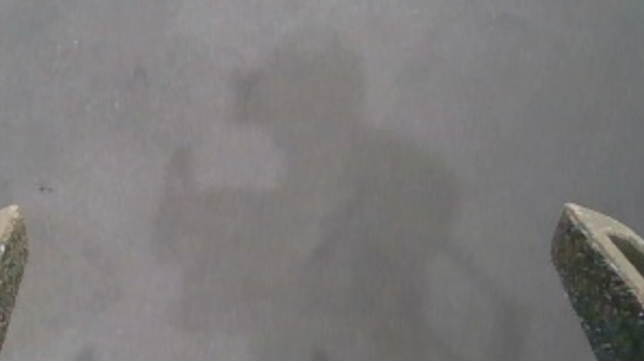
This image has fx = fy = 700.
What is the Euclidean distance between the surface at (251, 282) and the surface at (638, 31)? (in mm) Tell me briefly.
Straight-line distance, the surface at (251, 282) to the surface at (638, 31): 232mm.
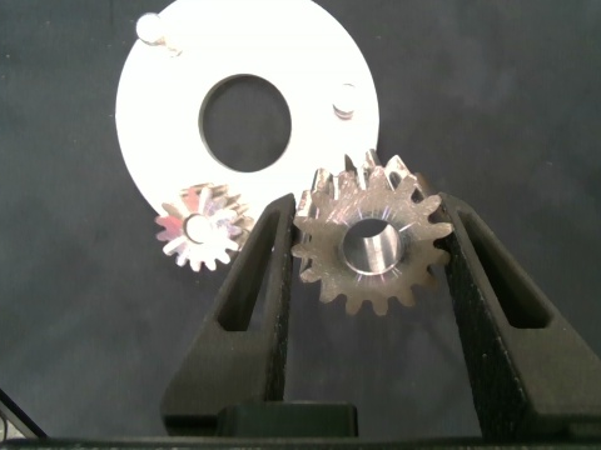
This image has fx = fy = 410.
What is the Euclidean distance between the surface at (328, 108) and the surface at (133, 301)? (in mm) Tell me briefly.
Straight-line distance, the surface at (328, 108) to the surface at (133, 301): 162mm.
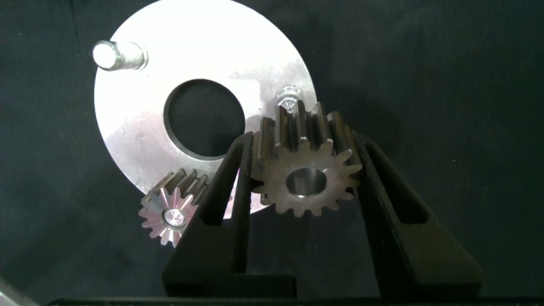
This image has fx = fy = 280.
What is the Euclidean distance between the surface at (148, 216) and the surface at (39, 255)? (in mm) Tell me briefly.
Straight-line distance, the surface at (148, 216) to the surface at (39, 255): 140mm.
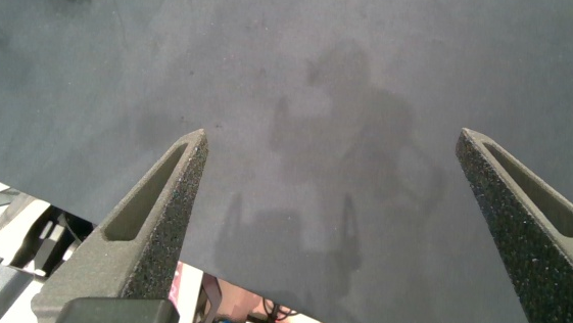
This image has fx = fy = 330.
What is the Euclidean distance between the surface at (364, 212) and the surface at (56, 143)? (in mm) Tell me briefly.
Straight-line distance, the surface at (364, 212) to the surface at (56, 143): 288mm.
